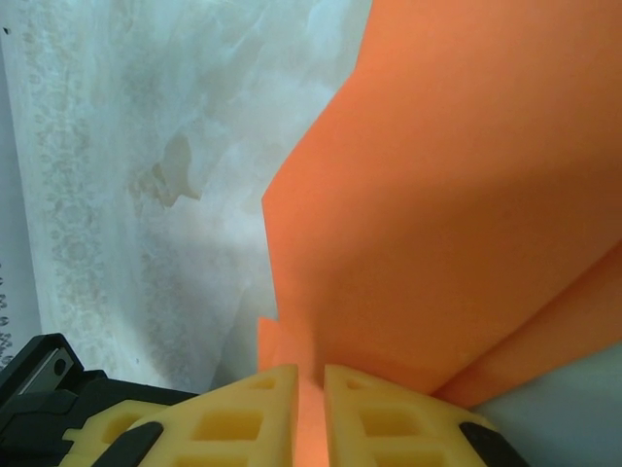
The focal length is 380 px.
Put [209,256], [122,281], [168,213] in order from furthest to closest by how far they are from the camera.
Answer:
[122,281] > [168,213] > [209,256]

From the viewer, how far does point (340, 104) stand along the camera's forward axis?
0.272 ft

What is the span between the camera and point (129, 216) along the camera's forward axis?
20.0cm

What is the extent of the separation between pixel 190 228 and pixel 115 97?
0.328 feet

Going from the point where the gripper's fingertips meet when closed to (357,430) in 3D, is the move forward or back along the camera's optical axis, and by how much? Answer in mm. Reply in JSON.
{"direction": "back", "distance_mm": 32}

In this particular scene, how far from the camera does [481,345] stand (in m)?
0.067

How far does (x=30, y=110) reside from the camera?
0.396 metres

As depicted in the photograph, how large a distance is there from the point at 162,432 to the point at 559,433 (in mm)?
64

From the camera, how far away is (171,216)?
0.161 metres

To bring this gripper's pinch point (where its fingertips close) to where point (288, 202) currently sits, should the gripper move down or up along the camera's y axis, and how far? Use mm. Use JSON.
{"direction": "up", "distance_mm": 44}

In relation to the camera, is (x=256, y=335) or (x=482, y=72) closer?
(x=482, y=72)

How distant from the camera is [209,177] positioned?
134 mm

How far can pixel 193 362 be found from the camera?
0.162 meters

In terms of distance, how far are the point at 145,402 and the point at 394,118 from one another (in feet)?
0.368

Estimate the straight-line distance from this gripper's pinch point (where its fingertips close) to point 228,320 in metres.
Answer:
0.052

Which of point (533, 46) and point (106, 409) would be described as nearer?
point (533, 46)

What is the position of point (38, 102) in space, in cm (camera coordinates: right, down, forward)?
(-25.9, -12.8, 35.8)

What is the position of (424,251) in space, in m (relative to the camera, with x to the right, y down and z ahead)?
(0.021, 0.003, 0.072)

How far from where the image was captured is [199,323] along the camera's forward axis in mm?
153

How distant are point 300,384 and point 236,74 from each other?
0.300ft

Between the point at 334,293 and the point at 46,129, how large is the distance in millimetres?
373

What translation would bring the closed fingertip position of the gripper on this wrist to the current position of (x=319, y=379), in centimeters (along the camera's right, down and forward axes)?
(0.1, 0.0, 0.3)

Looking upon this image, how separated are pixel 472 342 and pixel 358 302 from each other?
0.083ft

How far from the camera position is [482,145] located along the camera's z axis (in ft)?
0.203

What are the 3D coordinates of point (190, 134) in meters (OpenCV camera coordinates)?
(-0.044, -0.038, 0.140)

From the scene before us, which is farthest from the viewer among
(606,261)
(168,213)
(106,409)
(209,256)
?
(168,213)

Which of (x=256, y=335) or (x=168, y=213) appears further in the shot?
(x=168, y=213)
